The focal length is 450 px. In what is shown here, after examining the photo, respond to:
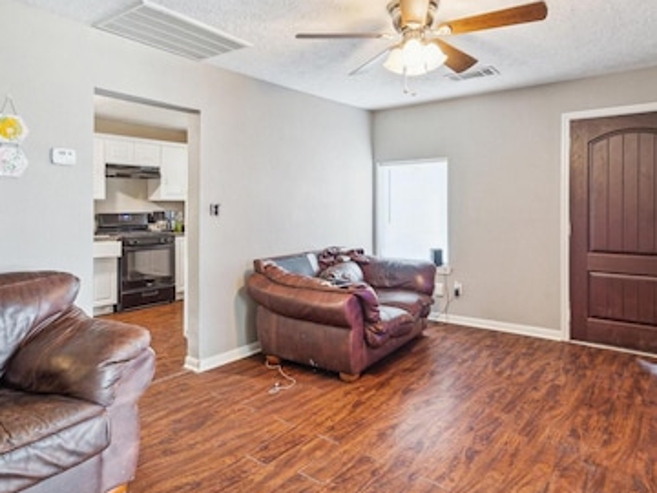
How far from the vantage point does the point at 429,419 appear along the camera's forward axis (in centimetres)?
286

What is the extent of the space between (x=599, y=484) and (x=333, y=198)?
3429mm

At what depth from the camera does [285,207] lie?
4365mm

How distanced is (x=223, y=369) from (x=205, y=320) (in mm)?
420

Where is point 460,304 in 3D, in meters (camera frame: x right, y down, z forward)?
(1.43, 0.60, 5.00)

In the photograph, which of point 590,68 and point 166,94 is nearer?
point 166,94

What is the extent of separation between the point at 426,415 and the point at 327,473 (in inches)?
34.3

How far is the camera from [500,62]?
363 cm

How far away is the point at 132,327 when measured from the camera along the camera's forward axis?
211cm

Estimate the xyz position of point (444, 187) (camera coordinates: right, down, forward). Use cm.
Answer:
(130, -70, 510)

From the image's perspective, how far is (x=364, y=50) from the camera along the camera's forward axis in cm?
329

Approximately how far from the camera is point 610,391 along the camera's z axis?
3266 mm

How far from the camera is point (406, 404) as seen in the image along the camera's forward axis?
3048mm

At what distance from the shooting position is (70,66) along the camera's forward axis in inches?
106

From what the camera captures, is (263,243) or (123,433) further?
(263,243)

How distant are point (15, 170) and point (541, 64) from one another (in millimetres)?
3951

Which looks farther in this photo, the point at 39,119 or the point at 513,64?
the point at 513,64

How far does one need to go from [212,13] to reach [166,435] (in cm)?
252

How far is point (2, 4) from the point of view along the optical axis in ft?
7.76

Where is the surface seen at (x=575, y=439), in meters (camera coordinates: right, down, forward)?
(1.36, 1.05, 2.63)

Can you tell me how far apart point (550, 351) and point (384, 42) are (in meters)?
3.02

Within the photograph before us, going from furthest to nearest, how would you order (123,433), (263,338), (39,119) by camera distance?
(263,338), (39,119), (123,433)

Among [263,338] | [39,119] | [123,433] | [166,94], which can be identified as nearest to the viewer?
[123,433]
